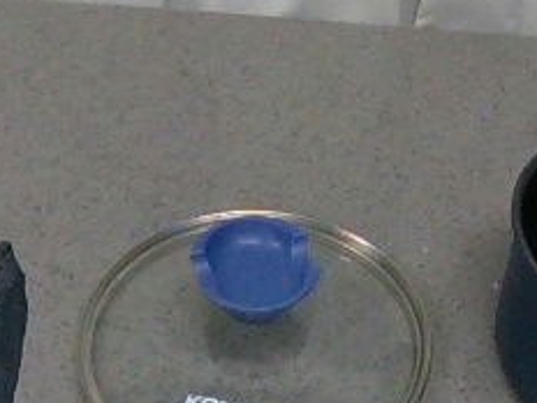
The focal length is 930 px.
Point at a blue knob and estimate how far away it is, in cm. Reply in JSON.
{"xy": [255, 269], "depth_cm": 43.4}
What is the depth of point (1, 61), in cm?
65.6
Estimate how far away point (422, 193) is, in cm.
56.0
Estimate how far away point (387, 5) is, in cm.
72.0
